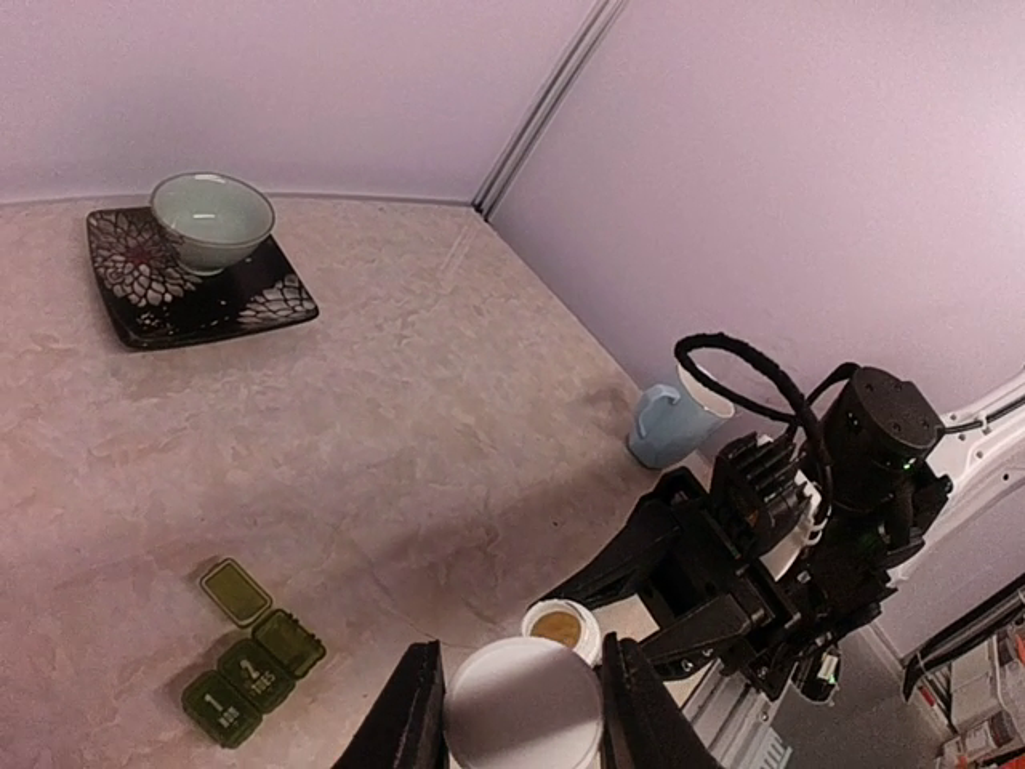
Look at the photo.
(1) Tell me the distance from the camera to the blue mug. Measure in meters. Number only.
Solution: 0.579
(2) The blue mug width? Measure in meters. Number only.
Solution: 0.113
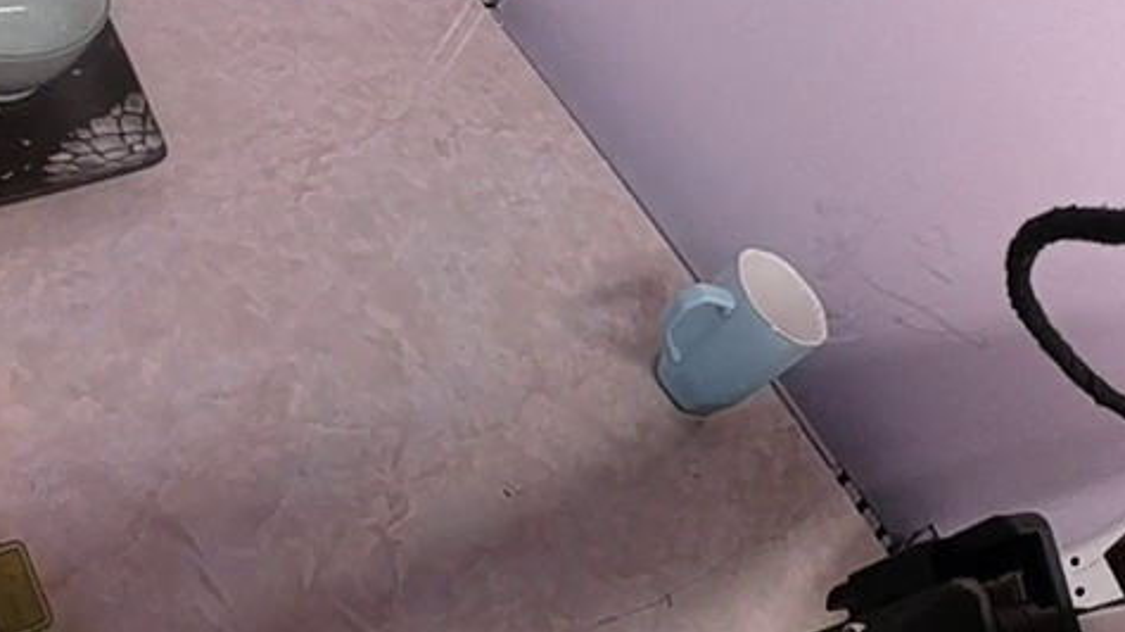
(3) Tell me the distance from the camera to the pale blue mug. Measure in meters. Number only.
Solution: 0.544
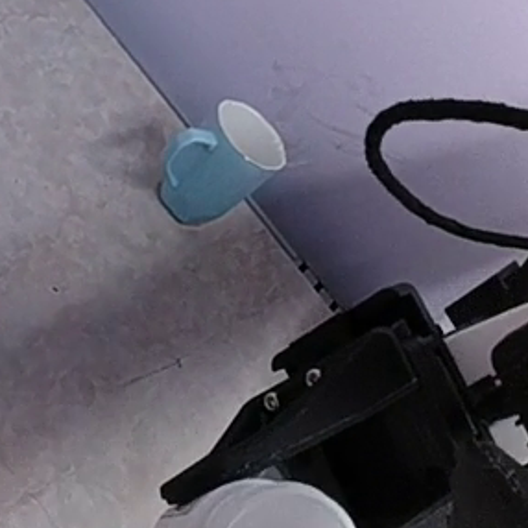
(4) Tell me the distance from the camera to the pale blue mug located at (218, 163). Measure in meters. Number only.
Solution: 0.580
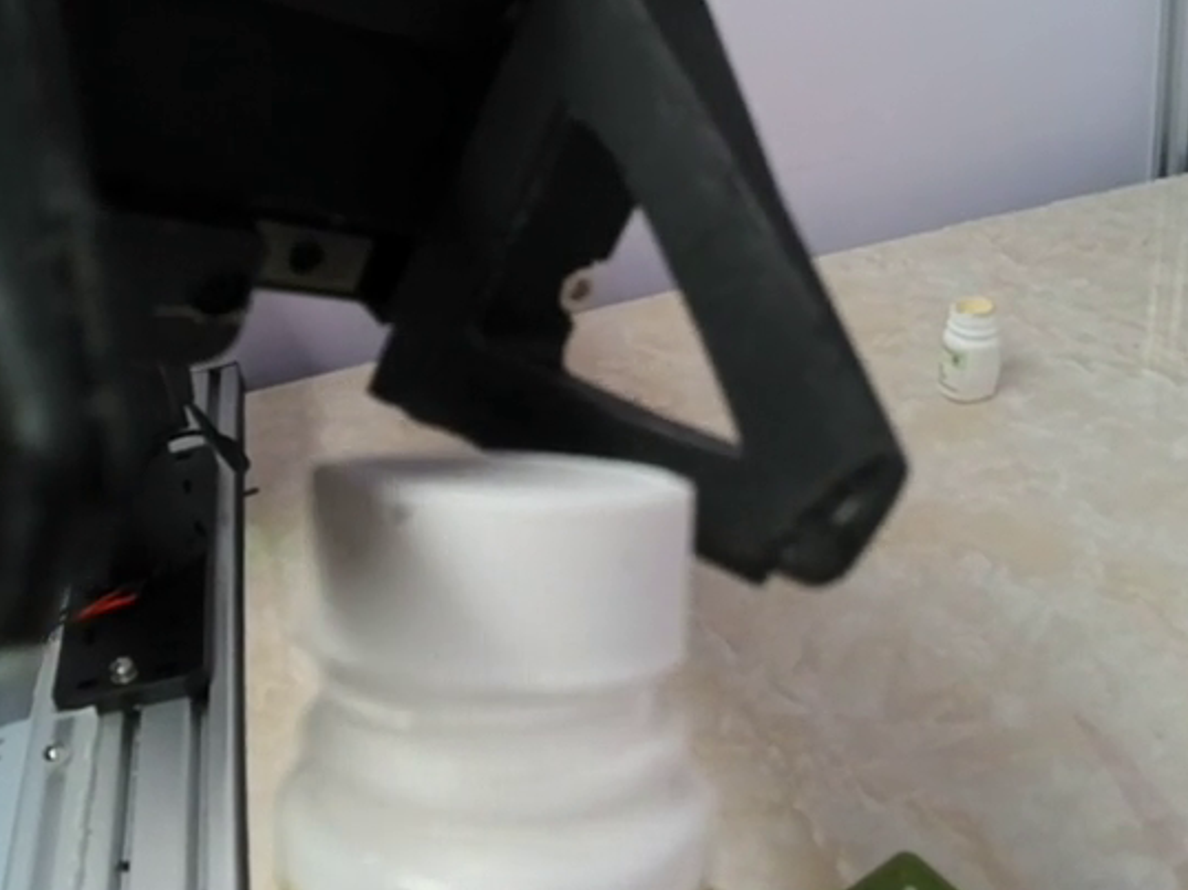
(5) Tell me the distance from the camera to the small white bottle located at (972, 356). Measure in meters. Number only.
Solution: 0.536
